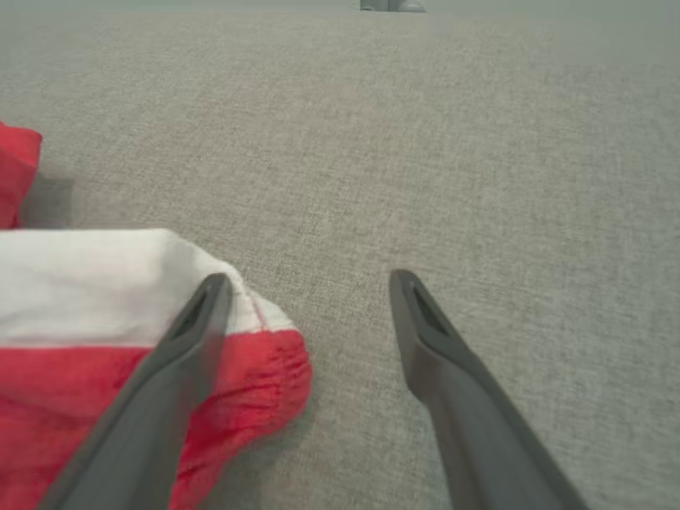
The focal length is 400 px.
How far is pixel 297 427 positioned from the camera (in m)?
0.116

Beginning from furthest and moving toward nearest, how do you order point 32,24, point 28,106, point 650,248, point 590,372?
point 32,24
point 28,106
point 650,248
point 590,372

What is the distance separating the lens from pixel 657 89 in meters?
0.206

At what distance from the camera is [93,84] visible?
0.231 meters

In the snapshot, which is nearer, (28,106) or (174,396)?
(174,396)

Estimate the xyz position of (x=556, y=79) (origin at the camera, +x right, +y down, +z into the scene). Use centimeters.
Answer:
(10.9, -8.8, 21.2)

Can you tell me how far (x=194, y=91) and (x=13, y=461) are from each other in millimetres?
195

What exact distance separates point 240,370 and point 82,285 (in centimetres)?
4.1

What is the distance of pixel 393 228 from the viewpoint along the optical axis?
0.154m

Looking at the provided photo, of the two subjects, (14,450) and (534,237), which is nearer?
(14,450)

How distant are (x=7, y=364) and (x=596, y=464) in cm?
14.3

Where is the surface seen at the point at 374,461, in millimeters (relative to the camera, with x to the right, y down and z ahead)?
(9, 56, 111)

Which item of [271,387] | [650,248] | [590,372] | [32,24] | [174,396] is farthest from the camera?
[32,24]

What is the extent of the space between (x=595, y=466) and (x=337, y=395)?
68 mm

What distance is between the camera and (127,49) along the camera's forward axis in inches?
10.19

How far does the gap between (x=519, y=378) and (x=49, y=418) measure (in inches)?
4.87

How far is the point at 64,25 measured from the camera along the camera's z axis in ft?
0.989

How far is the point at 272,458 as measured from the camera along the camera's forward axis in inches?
4.39

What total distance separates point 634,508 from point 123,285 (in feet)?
0.438

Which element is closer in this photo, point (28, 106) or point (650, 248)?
point (650, 248)

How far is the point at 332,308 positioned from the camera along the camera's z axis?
0.136 m

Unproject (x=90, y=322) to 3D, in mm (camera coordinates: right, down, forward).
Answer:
(-55, 15, 83)

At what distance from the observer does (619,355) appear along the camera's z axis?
126 millimetres
